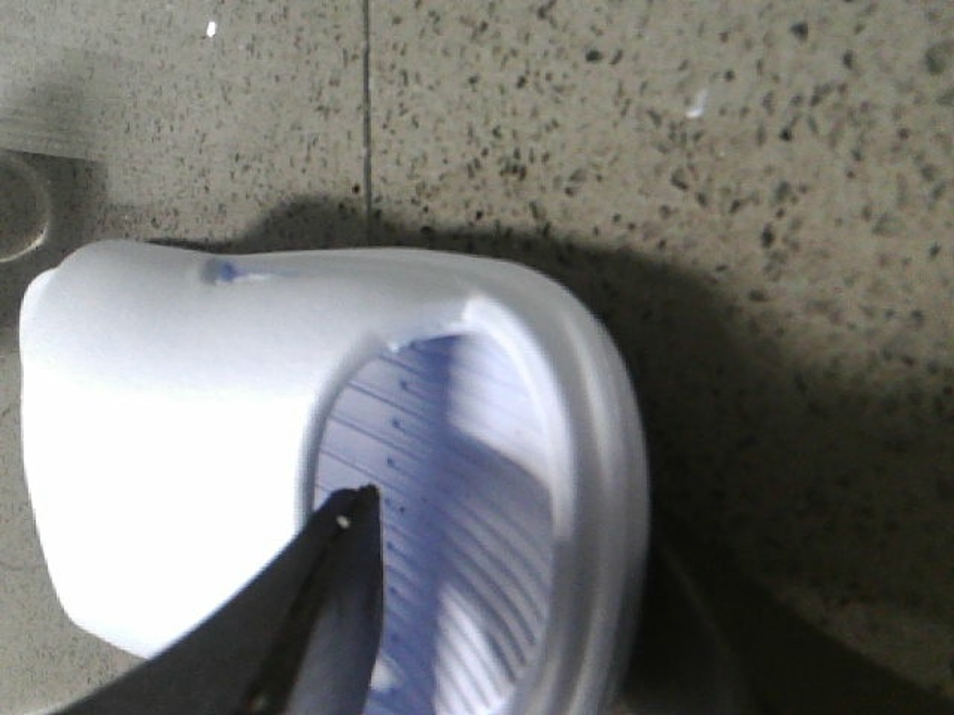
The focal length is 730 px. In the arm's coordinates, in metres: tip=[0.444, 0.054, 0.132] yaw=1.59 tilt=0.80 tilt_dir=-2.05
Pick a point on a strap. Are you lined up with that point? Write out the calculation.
Strap: at (166, 419)
Spot straight below the gripper: (515, 533)
Offset right in the picture: about -0.063 m
Offset up in the picture: about 0.018 m
Picture right, in the arm's axes = (cos(yaw), sin(yaw)) = (cos(1.59), sin(1.59)) = (-0.019, 1.000)
Picture up, in the arm's axes = (-sin(yaw), cos(yaw)) = (-1.000, -0.019)
Move = offset right * picture right + offset up * picture up = -0.063 * (-0.019, 1.000) + 0.018 * (-1.000, -0.019) = (-0.017, -0.063) m
Target = tip + move = (0.444, 0.054) + (-0.017, -0.063) = (0.427, -0.009) m
Length of the move = sqrt((-0.017)^2 + (-0.063)^2) = 0.065 m
Lined up (within 0.02 m)? 0.065 >= 0.02, so no
